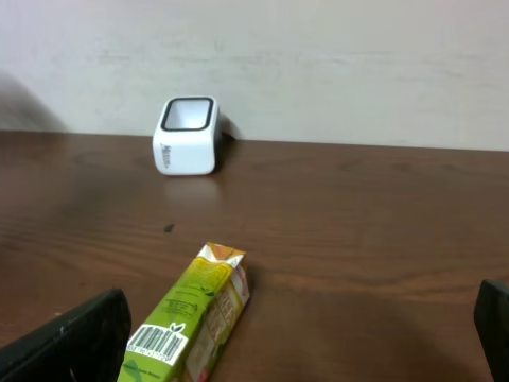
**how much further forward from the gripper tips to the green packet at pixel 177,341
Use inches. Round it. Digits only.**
3

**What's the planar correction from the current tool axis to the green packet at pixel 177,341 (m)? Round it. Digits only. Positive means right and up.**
(-0.07, -0.10)

